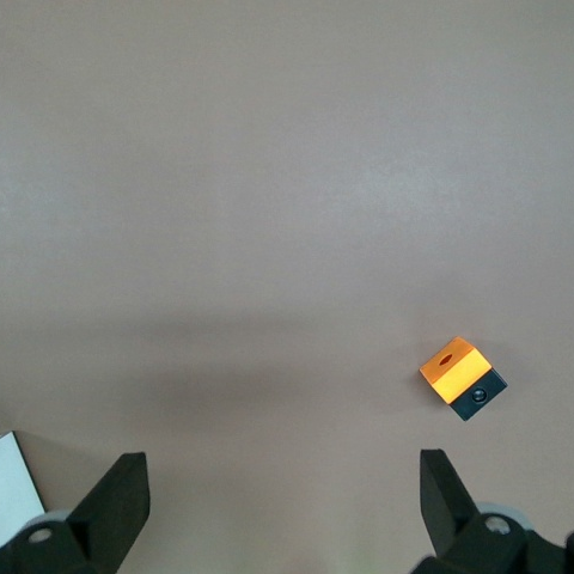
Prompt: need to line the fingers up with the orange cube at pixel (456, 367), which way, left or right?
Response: Right.

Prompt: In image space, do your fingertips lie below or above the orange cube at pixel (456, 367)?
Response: Below.

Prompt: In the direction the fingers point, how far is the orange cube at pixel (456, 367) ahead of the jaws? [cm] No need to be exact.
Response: About 39 centimetres.

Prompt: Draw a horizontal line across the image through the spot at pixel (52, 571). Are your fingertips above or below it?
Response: Above.

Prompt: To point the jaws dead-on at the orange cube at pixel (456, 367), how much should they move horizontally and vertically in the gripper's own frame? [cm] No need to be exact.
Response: Right 19 centimetres, down 8 centimetres.

